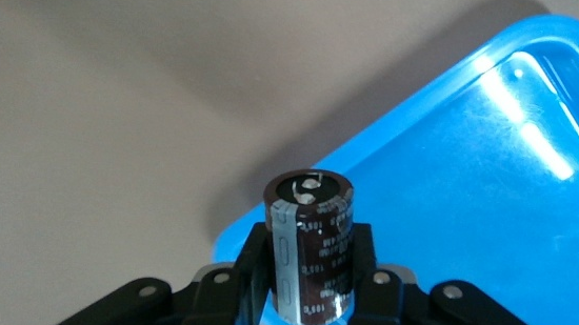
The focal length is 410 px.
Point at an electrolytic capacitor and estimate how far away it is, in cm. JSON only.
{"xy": [308, 248], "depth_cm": 12.6}
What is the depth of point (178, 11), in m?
0.235
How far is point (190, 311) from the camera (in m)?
0.105
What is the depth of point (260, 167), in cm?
26.6
